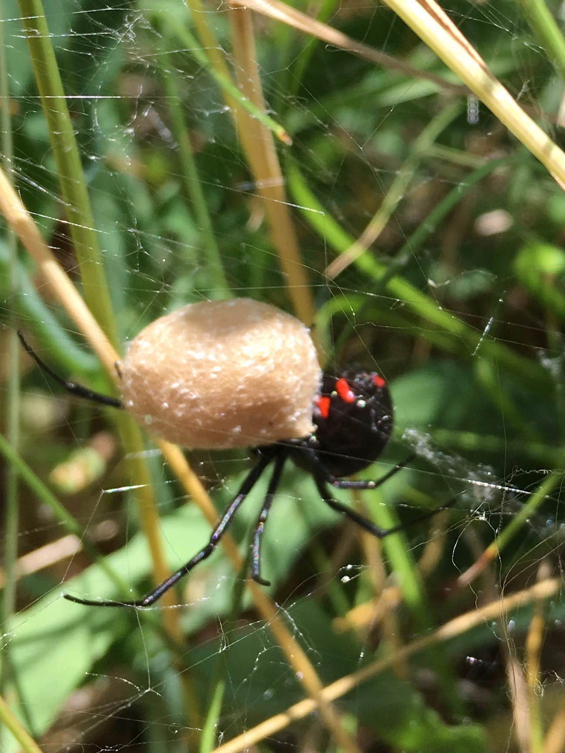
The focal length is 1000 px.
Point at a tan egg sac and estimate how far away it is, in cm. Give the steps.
Pixel: (222, 375)
Edge pixels: (123, 376), (320, 373)
Apparent span = √((320 - 123)² + (376 - 373)²) = 197 px
Actual span ≈ 1.2 cm
Depth = focal length × actual span / apparent span = 1000 × 1.2 / 197 = 6.1 cm
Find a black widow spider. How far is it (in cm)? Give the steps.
Pixel: (316, 455)
Edge pixels: (66, 593), (392, 427)
Apparent span = √((392 - 66)² + (593 - 427)²) = 366 px
Actual span ≈ 2.5 cm
Depth = focal length × actual span / apparent span = 1000 × 2.5 / 366 = 6.8 cm
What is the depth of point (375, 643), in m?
0.067
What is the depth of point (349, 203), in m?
0.076
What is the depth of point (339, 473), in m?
0.069
